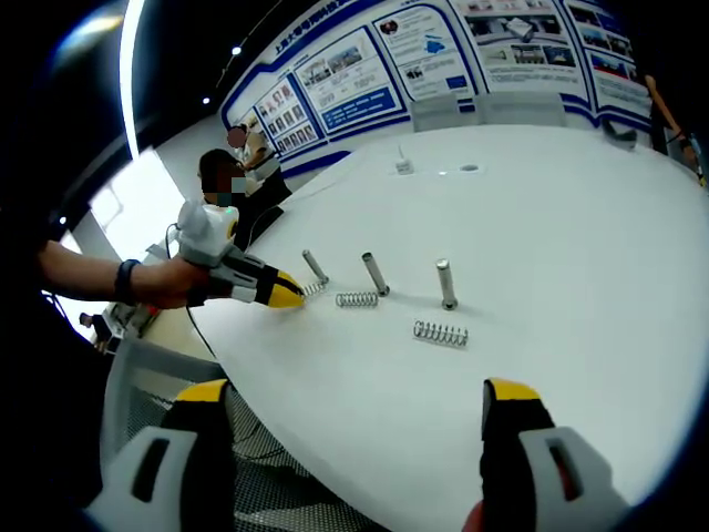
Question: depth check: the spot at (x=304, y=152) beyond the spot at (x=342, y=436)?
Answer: Yep

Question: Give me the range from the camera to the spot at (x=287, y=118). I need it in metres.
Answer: 2.67

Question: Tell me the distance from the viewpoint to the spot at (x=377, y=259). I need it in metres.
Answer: 0.34

